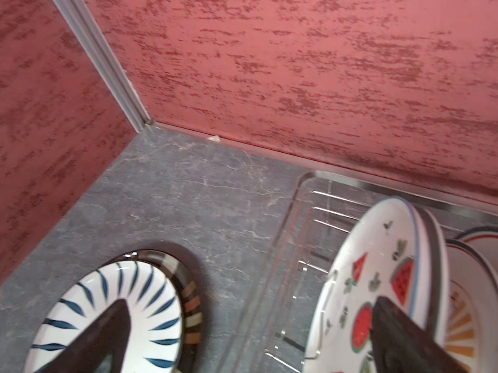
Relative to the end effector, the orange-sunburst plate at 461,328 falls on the right.
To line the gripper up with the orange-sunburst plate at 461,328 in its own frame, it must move 10.8 cm down.
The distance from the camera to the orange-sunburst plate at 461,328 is 20.2 cm.
